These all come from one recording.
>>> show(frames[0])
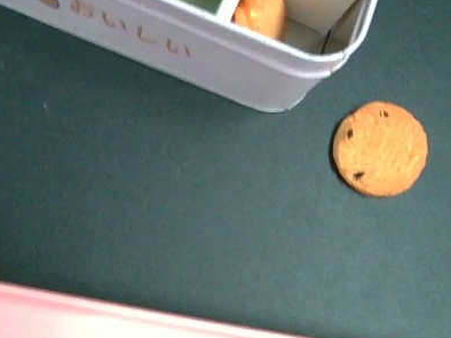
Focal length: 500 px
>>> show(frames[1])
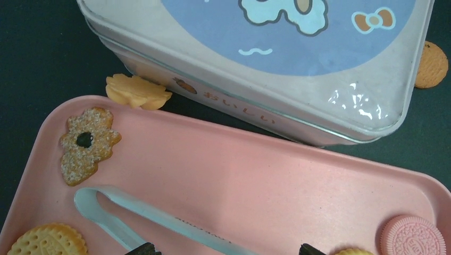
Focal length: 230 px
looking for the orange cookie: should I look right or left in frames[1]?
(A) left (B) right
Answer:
A
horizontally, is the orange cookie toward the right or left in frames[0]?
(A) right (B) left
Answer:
A
